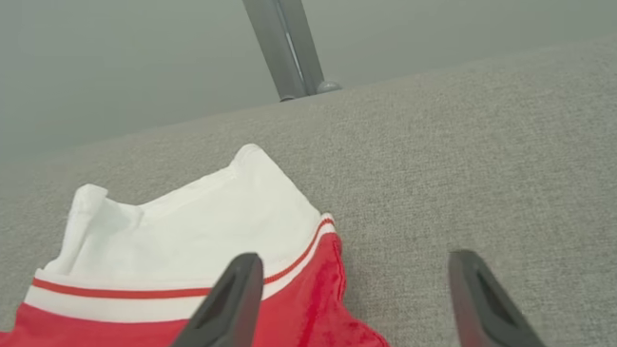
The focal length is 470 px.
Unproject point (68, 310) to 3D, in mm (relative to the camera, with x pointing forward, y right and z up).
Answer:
(210, -107, -61)

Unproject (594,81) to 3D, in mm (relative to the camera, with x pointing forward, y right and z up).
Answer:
(276, 172, 56)

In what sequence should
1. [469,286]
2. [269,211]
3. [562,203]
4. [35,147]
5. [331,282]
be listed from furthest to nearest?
1. [35,147]
2. [269,211]
3. [562,203]
4. [331,282]
5. [469,286]

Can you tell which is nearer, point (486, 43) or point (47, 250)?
point (47, 250)

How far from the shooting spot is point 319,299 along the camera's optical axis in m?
0.17

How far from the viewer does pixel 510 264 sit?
0.590 feet

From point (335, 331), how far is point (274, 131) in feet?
0.67

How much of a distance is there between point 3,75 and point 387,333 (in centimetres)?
79.2

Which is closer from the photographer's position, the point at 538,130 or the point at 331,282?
the point at 331,282

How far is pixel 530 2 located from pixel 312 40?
11.18 inches

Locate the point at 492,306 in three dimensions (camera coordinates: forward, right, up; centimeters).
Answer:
(8.7, 3.6, -2.6)

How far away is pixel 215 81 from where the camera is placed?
2.336 ft

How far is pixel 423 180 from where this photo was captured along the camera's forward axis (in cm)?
23.7

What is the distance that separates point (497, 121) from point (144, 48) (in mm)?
567

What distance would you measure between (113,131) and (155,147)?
17.97 inches

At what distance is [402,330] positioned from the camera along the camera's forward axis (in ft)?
0.56

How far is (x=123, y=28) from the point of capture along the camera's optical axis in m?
0.68

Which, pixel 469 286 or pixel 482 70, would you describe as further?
pixel 482 70

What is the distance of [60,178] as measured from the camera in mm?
378

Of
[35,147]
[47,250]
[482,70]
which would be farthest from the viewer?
[35,147]

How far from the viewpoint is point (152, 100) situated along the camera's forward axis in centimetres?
74.5

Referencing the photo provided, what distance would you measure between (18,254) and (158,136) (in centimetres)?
14.6

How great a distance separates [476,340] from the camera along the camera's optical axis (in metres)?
0.08
